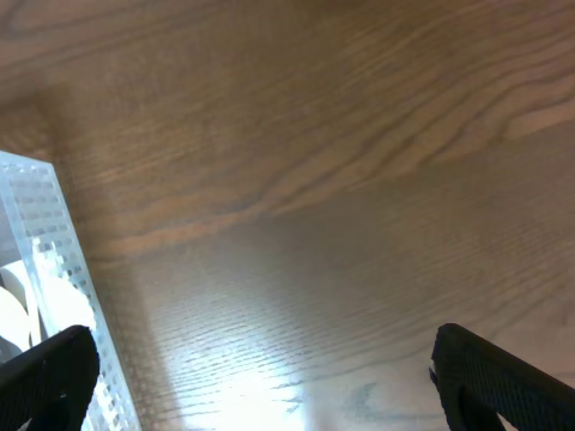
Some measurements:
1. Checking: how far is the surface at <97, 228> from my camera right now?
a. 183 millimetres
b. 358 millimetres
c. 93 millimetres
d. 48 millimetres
b
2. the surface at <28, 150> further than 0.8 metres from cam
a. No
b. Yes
a
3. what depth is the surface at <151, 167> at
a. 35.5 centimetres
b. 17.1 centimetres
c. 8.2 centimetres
a
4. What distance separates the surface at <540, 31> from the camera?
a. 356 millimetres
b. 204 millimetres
a
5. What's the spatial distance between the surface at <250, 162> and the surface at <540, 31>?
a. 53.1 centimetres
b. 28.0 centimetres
b
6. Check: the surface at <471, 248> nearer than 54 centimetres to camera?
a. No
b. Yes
b
